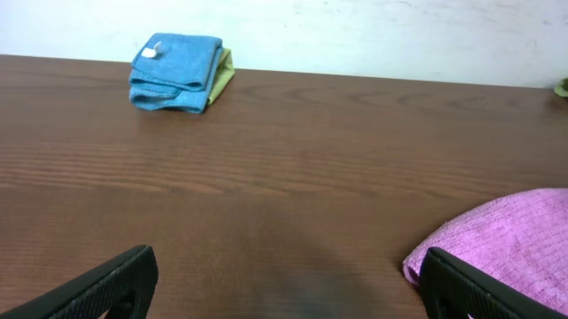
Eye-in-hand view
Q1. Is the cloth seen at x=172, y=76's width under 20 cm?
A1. Yes

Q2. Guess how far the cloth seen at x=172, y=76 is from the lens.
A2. That's 43.4 cm.

